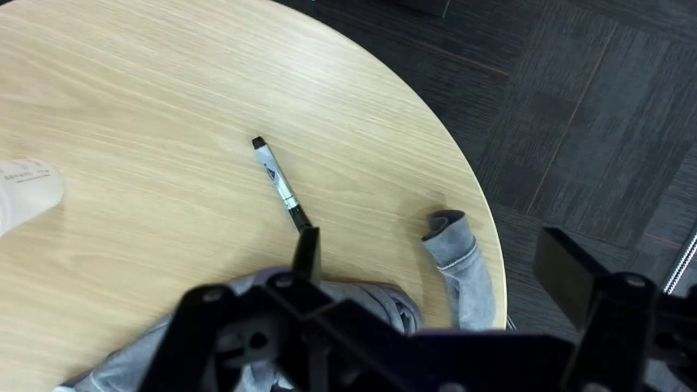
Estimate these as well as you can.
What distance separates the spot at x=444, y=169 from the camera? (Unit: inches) 20.3 inches
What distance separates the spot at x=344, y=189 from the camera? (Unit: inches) 20.4 inches
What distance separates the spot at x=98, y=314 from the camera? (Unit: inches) 22.1 inches
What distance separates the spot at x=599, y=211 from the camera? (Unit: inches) 53.2 inches
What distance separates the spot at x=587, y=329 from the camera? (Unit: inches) 3.5 inches
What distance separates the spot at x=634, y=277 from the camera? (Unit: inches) 4.6 inches
